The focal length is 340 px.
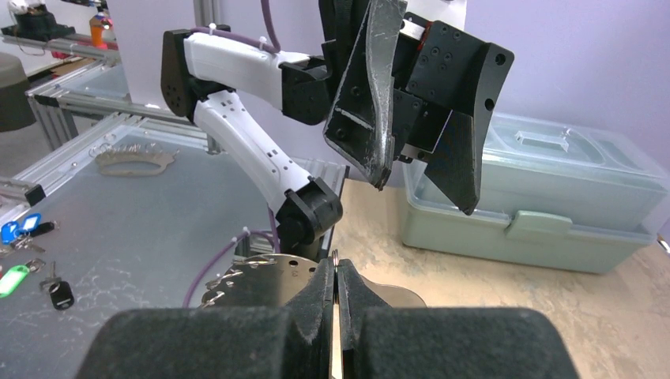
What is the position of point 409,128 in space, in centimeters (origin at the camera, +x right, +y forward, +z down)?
(5.0, 25.0, -4.8)

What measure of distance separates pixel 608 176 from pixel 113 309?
742 millimetres

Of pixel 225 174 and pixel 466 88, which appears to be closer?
pixel 466 88

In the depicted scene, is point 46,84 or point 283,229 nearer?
point 283,229

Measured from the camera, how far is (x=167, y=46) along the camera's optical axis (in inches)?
17.76

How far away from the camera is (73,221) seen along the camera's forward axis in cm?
56.7

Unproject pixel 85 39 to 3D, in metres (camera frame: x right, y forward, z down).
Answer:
(-0.952, 1.263, -0.578)

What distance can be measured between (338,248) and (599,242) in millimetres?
441

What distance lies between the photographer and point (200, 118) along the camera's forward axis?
1.628 feet

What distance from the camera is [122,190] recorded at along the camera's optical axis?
63.9cm

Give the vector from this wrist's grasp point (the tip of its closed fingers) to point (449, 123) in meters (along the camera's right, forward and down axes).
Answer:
(0.077, 0.090, -0.075)

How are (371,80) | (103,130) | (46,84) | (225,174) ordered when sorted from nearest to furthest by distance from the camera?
(371,80), (225,174), (103,130), (46,84)

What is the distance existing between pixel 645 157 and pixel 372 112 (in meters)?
0.619

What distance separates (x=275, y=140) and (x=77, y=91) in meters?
0.680

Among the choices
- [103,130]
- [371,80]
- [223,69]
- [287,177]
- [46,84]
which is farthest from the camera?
[46,84]

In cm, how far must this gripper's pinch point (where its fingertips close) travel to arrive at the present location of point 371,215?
54.9

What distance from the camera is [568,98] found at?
64.4 centimetres

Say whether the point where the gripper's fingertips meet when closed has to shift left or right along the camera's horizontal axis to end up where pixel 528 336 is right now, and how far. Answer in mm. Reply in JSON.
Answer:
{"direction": "right", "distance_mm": 20}

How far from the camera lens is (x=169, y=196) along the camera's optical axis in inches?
25.45

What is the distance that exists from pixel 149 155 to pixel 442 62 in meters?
0.684

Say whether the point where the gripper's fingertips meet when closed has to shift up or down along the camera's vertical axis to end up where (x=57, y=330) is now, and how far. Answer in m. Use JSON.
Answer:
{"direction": "down", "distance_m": 0.146}

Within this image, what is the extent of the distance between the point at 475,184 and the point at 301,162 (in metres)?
0.632

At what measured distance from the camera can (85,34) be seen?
4.219ft

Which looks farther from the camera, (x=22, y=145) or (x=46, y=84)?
(x=22, y=145)

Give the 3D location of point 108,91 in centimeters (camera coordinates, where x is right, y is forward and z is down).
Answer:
(-69.5, 101.4, -30.6)

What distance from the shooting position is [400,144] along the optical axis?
254 millimetres

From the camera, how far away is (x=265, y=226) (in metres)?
0.620
